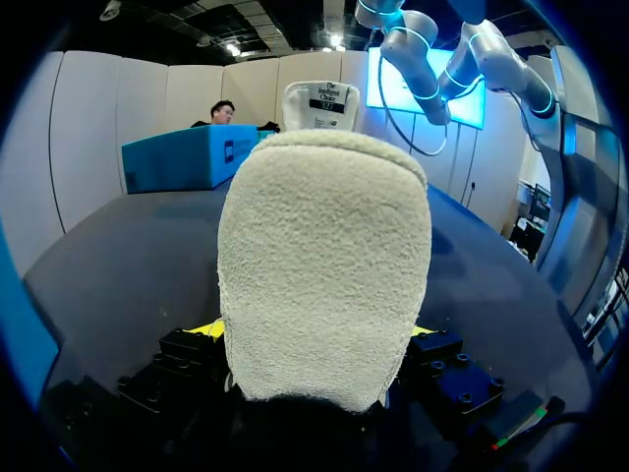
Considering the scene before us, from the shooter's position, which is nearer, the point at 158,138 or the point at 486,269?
the point at 486,269

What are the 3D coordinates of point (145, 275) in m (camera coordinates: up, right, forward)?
(-0.036, -0.172, 0.162)

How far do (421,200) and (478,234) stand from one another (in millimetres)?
398

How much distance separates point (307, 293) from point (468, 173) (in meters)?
2.599

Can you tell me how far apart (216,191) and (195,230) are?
0.589ft

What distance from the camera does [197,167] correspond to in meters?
0.375

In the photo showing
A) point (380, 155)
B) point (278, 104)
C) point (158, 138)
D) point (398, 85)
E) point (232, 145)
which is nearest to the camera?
point (380, 155)

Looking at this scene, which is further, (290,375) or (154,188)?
(154,188)

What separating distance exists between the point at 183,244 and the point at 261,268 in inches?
8.77

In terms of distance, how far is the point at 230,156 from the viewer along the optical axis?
1.537 ft

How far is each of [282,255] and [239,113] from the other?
286.2 cm

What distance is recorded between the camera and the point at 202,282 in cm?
16.8

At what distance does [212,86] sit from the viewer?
1.904 m

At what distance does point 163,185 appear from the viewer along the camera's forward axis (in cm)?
39.2

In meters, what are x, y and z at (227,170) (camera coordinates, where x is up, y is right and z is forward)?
(0.175, -0.210, 0.465)

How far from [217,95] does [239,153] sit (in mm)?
2487

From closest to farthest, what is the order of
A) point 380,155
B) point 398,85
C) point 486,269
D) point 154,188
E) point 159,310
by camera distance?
point 380,155, point 159,310, point 486,269, point 154,188, point 398,85

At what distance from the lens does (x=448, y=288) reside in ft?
0.594

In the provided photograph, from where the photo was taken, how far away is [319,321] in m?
0.048

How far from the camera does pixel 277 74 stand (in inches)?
73.51

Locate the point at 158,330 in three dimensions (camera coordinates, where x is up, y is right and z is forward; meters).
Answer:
(-0.068, -0.116, 0.114)

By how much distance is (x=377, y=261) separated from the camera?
0.046 m

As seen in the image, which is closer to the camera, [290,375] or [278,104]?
[290,375]
